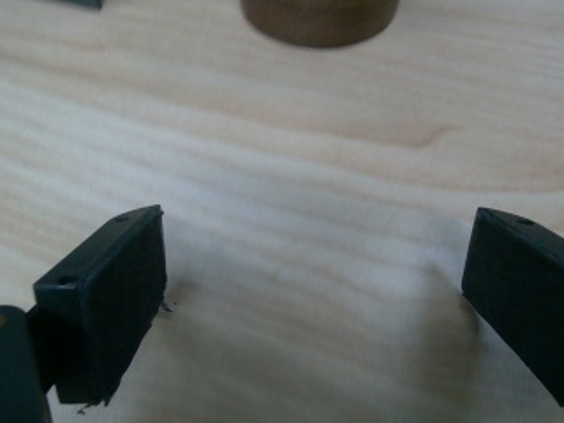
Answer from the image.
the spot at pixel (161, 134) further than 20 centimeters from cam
No
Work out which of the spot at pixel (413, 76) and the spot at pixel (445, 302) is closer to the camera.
The spot at pixel (445, 302)
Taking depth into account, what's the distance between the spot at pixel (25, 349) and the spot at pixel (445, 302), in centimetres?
9.5 centimeters
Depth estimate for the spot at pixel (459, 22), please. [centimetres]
15.9 centimeters
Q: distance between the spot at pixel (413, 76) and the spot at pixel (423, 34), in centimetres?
2.6 centimeters
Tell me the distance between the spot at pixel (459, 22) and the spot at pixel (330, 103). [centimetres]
7.3 centimeters
